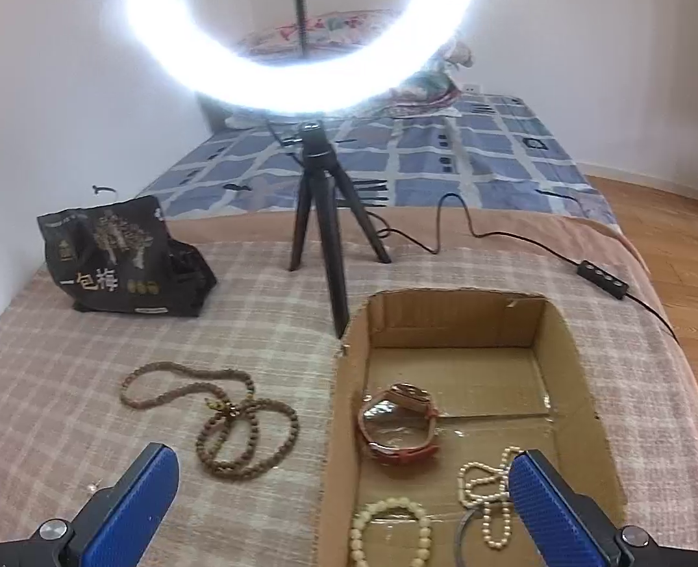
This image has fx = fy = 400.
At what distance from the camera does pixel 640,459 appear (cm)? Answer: around 23.9 cm
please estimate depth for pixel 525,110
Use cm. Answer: around 115.2 cm
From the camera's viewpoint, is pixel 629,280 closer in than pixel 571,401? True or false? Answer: false
